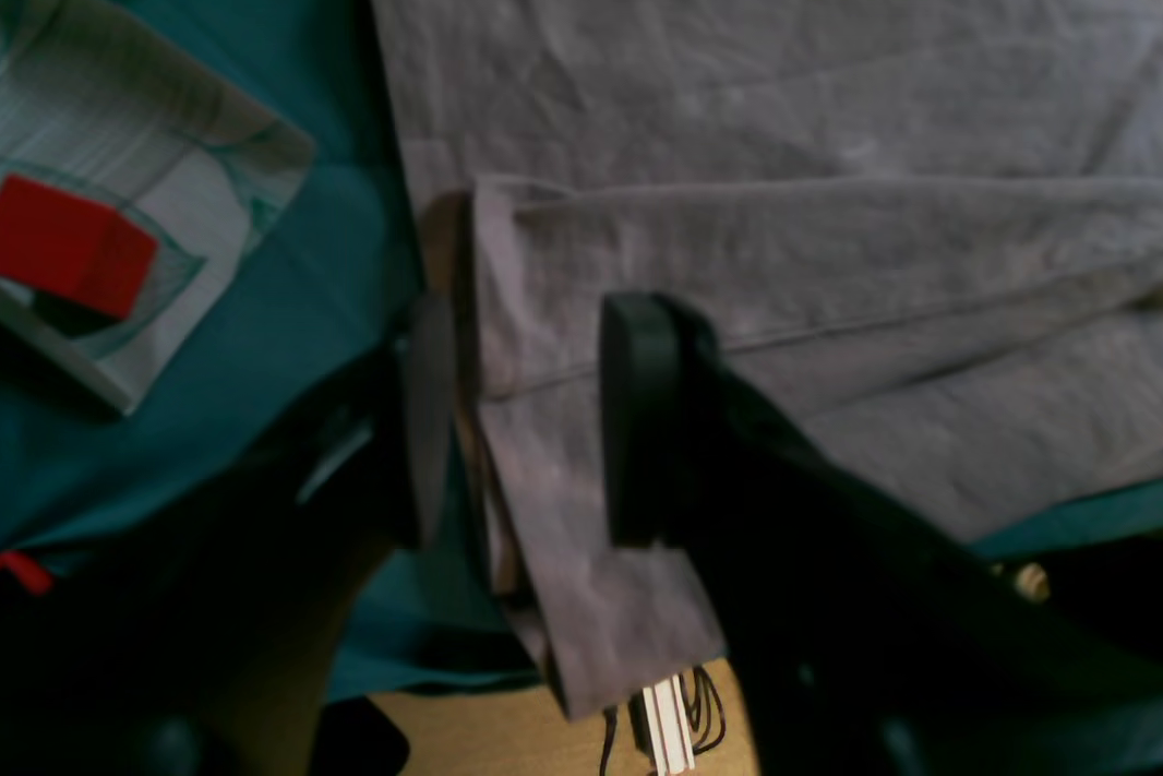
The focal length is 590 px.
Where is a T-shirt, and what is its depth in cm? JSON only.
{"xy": [818, 155], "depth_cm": 22.8}
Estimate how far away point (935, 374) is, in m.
0.23
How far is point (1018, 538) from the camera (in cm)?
22.4
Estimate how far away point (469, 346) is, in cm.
20.3
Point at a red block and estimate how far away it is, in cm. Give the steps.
Position in the image: (67, 247)
Opposite edges: (48, 293), (84, 197)
Size in the image = sqrt((84 - 48)**2 + (293 - 197)**2) = 103 px
True size ~ 3.0 cm
Distance = focal length * true size / size in the image = 590 * 3.0 / 103 = 17.2 cm
